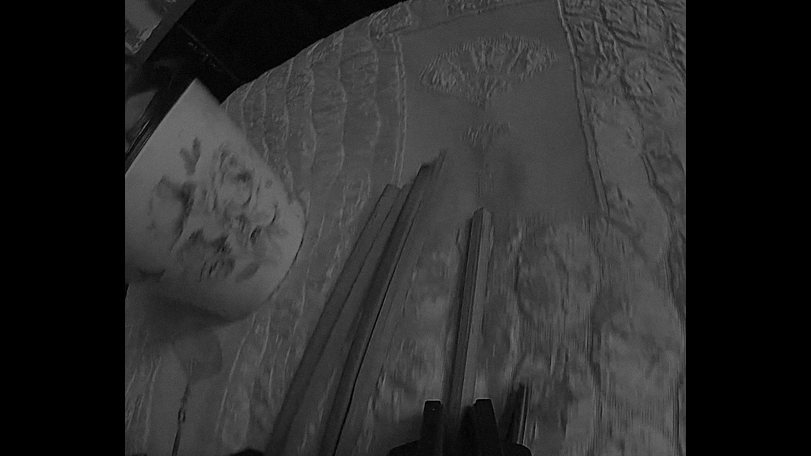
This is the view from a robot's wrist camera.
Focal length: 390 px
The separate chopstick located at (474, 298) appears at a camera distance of 14 cm.
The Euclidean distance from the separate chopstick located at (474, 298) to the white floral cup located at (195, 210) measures 13 cm.
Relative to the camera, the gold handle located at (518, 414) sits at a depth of 10 cm.
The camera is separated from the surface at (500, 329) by 13 cm.
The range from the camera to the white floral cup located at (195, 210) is 17 cm.
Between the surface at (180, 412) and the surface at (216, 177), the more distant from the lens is the surface at (180, 412).
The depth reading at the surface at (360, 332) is 16 cm.
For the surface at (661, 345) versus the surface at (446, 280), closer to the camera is the surface at (661, 345).
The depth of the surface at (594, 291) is 12 cm.
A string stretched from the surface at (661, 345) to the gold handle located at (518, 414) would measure 5 cm.
